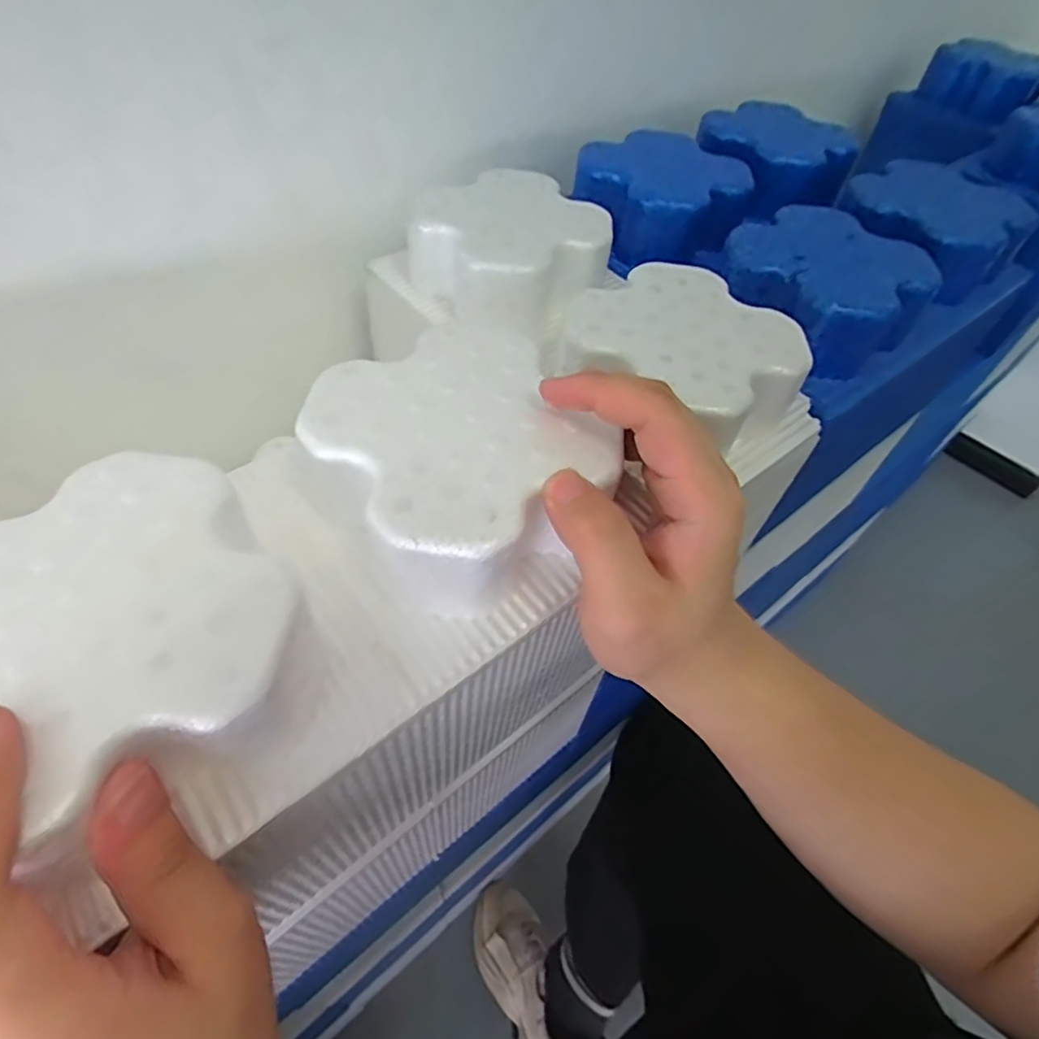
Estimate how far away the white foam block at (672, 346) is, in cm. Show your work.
Edge pixels: (574, 299), (790, 405)
Real span ≈ 13.5 cm
Span in pixels = √((790 − 574)² + (405 − 299)²) = 241 px
Focal length ≈ 600 px
Distance from the camera = focal length × real span / span in pixels = 600 × 13.5 / 241 = 33.6 cm
